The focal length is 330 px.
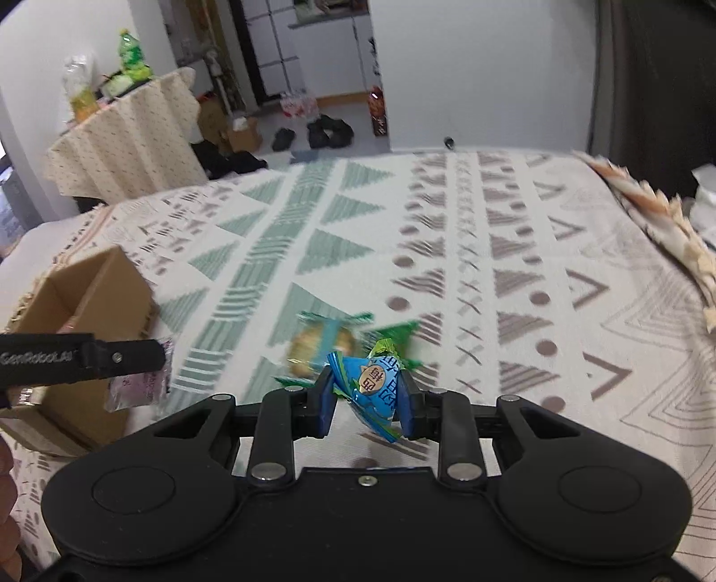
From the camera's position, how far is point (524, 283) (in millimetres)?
271

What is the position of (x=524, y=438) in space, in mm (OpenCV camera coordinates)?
(36, 33, 66)

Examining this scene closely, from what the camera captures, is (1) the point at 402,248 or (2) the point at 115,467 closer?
(2) the point at 115,467

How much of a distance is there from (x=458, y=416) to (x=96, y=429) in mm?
271

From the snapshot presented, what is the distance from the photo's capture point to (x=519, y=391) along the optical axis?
0.691 feet

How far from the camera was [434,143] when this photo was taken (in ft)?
4.50

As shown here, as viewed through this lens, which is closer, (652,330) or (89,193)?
(652,330)

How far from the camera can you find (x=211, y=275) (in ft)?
1.21

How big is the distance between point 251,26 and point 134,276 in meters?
3.29

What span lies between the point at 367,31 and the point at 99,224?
7.425 ft

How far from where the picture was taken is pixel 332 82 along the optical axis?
2.25 meters

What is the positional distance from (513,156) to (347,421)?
0.42 m

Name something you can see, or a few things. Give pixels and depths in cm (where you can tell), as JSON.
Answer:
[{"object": "green candy packet", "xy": [396, 336]}, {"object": "biscuit packet", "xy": [320, 347]}, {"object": "box", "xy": [103, 286], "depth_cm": 24.0}, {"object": "blue candy packet", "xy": [373, 389], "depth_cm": 12.4}]

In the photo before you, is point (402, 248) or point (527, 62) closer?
point (402, 248)

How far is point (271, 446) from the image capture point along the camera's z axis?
0.212 ft

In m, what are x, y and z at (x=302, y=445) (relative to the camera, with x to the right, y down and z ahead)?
(-0.044, 0.103, 0.209)

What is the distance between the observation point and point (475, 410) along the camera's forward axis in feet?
0.30

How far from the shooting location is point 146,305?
0.30 meters
